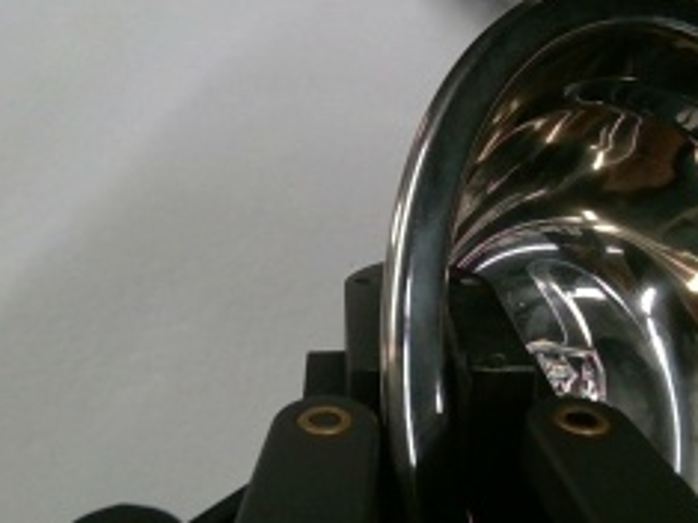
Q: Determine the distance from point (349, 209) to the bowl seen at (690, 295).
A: roughly 3.8 in
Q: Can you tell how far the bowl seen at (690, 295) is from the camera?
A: roughly 6.7 in
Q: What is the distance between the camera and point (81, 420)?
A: roughly 6.0 in
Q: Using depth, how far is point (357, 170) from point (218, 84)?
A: roughly 1.9 in
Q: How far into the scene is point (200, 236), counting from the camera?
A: roughly 6.8 in
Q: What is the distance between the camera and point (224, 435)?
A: roughly 6.3 in
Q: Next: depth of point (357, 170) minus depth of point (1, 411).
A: roughly 1.6 in
